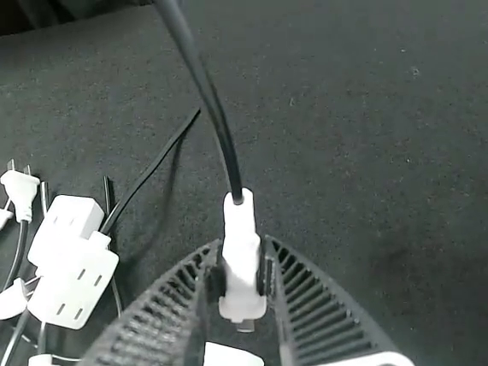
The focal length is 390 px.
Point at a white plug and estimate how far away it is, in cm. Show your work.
Location: (77, 273)
Endpoints: (46, 322), (97, 232)
Span in the image = √((97 − 46)² + (322 − 232)²) = 103 px
Real span ≈ 5.8 cm
Depth = focal length × real span / span in the image = 390 × 5.8 / 103 = 22.0 cm
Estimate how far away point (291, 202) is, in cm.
25.7
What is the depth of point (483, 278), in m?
0.214
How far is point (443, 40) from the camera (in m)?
0.308
